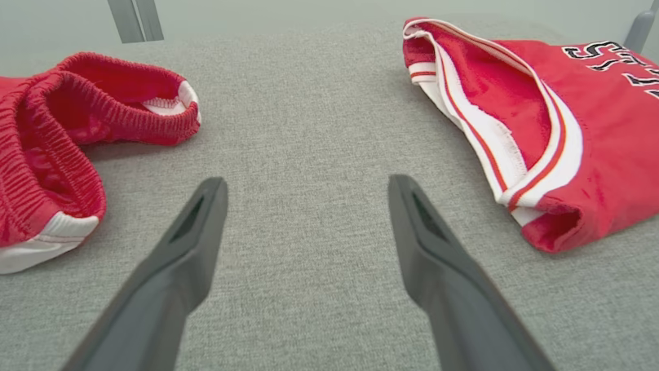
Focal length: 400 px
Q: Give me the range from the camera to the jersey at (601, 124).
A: 25cm.
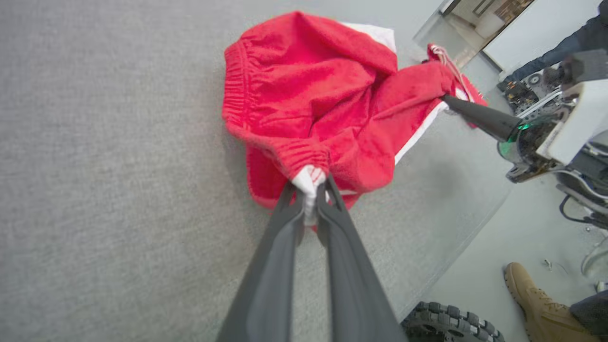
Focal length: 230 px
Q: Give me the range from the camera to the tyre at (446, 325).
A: 45cm.
